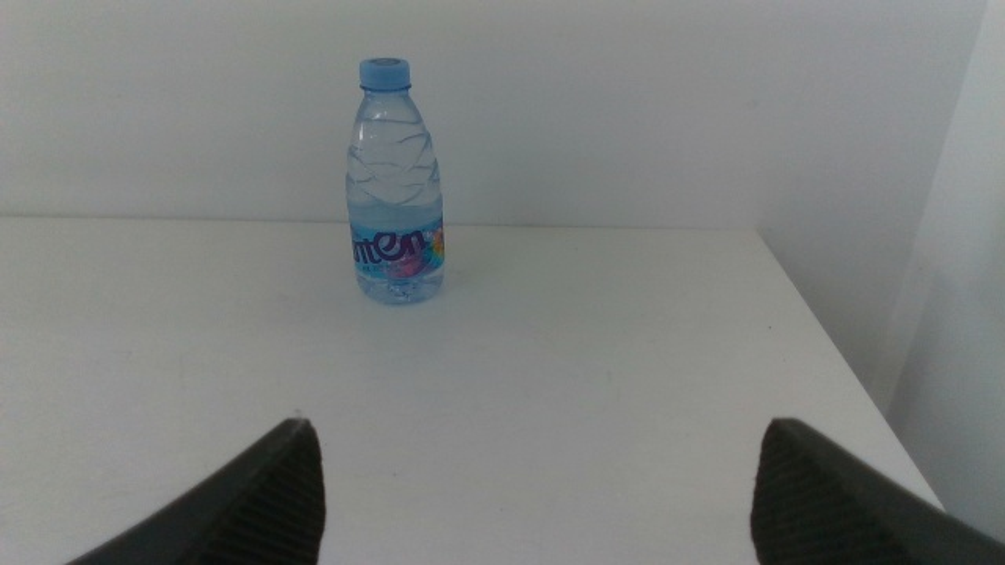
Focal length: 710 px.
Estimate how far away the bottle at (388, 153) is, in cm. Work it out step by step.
Physical size ≈ 16.9 cm
Edge pixels: (378, 58), (405, 301)
Size in pixels = √((405 - 378)² + (301 - 58)²) = 244 px
Depth = focal length · physical size / size in pixels = 710 · 16.9 / 244 = 49.2 cm
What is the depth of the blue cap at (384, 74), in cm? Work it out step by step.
Physical size ≈ 3.1 cm
Edge pixels: (360, 74), (409, 74)
Size in pixels = 409 - 360 = 49 px
Depth = focal length · physical size / size in pixels = 710 · 3.1 / 49 = 44.9 cm
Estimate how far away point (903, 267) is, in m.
0.67
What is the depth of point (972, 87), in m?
0.57
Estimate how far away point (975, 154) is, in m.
0.57
